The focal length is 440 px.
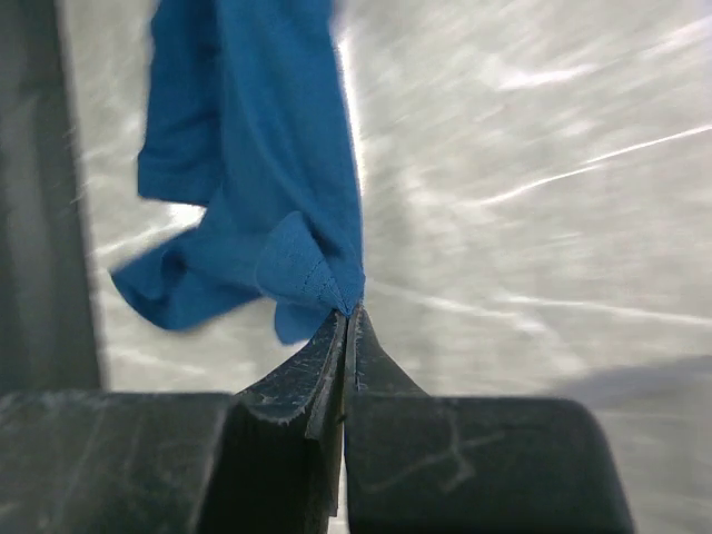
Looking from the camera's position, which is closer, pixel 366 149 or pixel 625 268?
pixel 366 149

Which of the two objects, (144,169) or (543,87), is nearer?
(144,169)

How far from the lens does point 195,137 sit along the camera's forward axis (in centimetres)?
41.1

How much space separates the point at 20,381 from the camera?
1.311 feet

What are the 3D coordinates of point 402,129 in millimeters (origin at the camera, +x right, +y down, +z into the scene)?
(39, -139, 451)

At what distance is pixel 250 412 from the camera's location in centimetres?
4.1

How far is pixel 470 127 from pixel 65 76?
399mm

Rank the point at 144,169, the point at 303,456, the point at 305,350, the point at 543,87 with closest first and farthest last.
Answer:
the point at 303,456 < the point at 305,350 < the point at 144,169 < the point at 543,87

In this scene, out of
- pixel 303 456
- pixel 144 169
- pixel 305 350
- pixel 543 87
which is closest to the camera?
pixel 303 456

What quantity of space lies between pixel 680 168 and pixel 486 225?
243 millimetres

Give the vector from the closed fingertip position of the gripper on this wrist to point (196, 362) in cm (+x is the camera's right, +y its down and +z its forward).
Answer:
(-15.8, 7.6, 27.4)

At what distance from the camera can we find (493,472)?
0.100ft

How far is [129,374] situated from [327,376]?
0.400 m

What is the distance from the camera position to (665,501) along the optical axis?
49.0cm

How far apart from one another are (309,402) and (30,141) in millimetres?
466

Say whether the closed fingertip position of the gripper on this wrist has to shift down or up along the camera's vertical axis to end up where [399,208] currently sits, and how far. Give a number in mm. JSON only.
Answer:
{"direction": "up", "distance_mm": 76}

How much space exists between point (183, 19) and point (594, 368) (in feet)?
1.808

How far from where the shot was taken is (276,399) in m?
0.076

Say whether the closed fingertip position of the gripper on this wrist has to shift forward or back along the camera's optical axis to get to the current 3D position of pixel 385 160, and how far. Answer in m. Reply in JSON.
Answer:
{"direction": "forward", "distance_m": 0.299}

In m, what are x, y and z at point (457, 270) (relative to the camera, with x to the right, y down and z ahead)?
(0.098, 0.006, 0.458)

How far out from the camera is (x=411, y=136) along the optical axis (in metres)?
0.452

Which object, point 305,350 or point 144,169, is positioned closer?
point 305,350

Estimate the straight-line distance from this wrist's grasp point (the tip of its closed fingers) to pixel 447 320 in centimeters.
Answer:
32.4

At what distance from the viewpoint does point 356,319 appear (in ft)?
0.432

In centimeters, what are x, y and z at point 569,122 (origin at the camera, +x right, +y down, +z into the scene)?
(22.4, -15.5, 47.6)

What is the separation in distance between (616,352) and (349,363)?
48.4 centimetres

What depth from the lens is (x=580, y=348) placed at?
1.563ft
